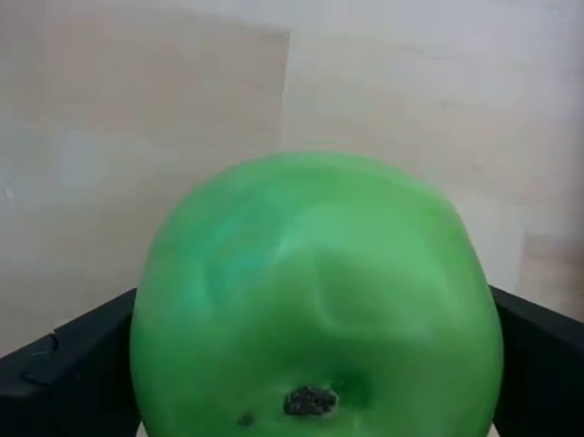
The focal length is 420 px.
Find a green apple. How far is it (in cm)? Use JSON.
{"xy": [315, 342], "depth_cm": 6.7}
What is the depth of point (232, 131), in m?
0.135
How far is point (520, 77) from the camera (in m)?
0.142
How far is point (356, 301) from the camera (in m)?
0.067
